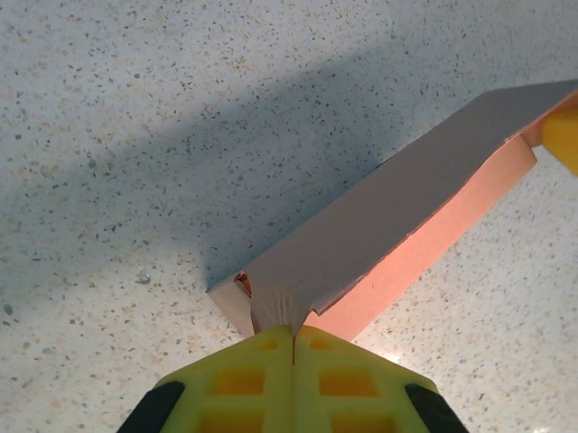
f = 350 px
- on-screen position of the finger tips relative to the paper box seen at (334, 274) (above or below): below
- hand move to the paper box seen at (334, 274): right 12 millimetres / up 10 millimetres / forward 18 millimetres
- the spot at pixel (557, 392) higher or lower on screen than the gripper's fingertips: lower
